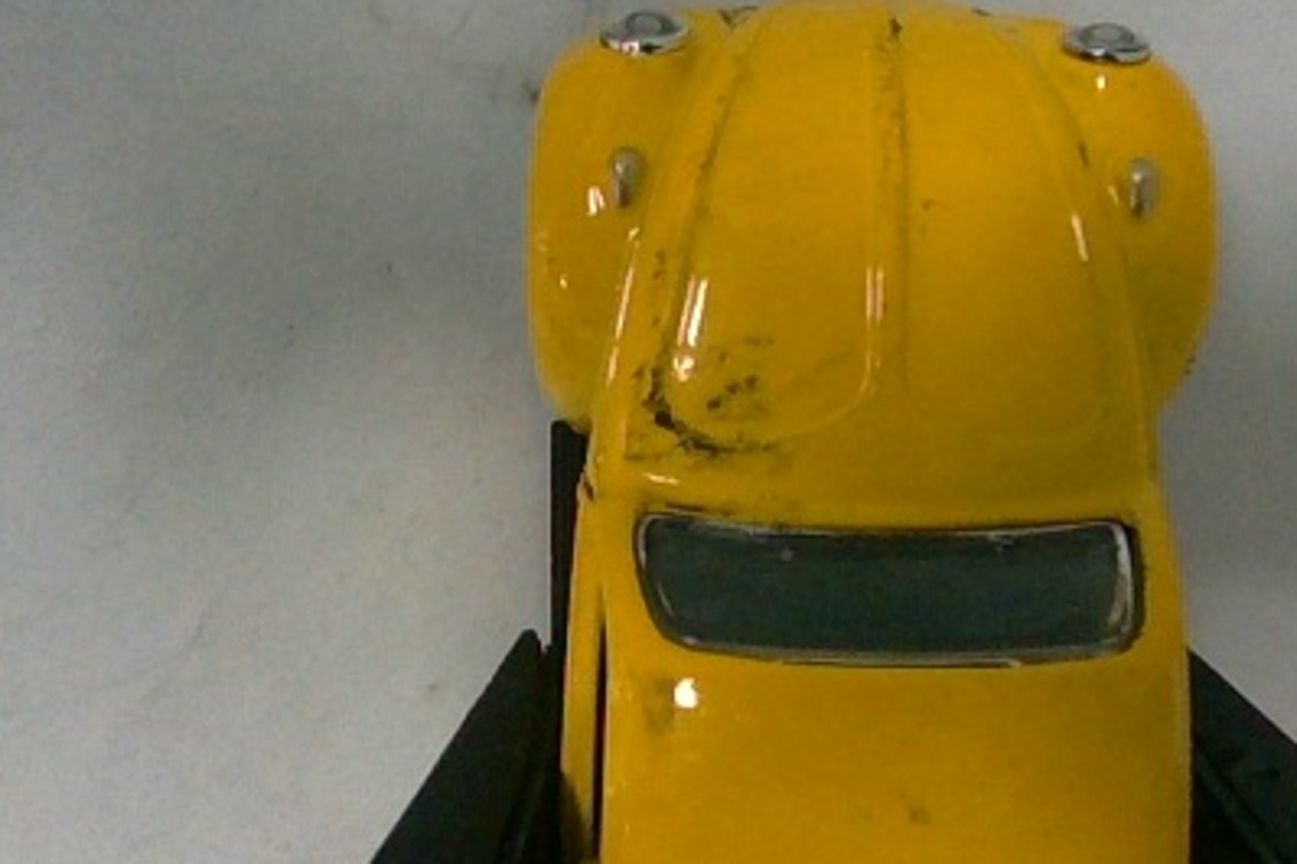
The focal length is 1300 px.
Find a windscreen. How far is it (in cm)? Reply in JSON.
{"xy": [888, 588], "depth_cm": 7.6}
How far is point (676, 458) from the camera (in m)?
0.078
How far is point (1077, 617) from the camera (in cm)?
7.6
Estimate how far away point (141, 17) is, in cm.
10.4
